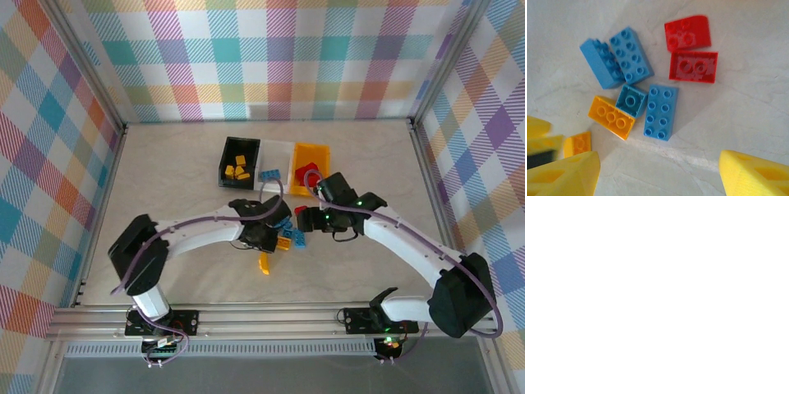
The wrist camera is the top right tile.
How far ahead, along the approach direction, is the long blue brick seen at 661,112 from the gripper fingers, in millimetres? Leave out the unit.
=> 92
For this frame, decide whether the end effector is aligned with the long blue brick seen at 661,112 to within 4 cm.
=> yes
